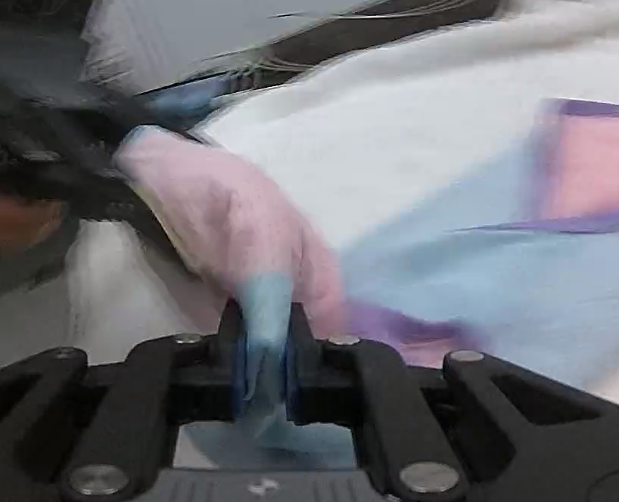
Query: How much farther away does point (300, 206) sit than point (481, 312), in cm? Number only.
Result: 12.1
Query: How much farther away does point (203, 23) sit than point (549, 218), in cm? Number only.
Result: 159.9
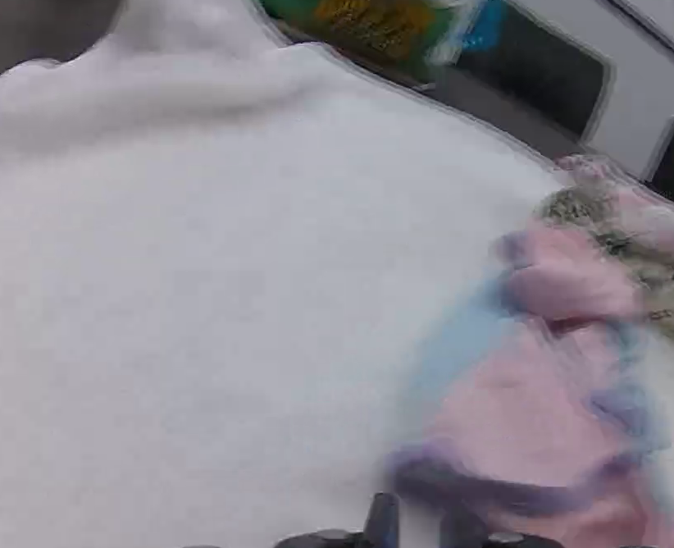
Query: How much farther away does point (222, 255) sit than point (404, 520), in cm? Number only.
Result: 7.9
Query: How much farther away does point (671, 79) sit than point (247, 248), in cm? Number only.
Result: 230.4
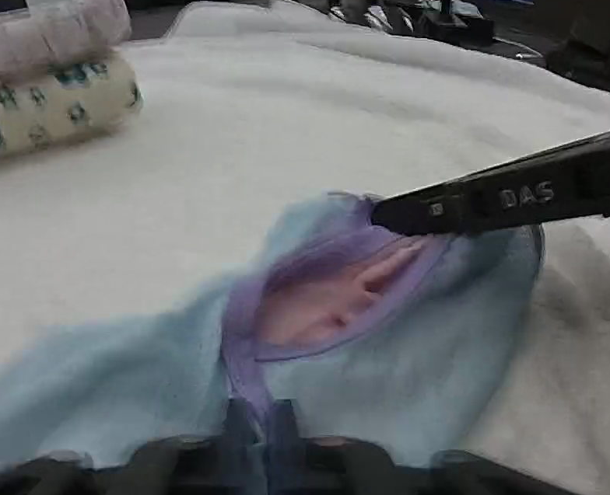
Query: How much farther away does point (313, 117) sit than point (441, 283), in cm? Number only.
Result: 25.1
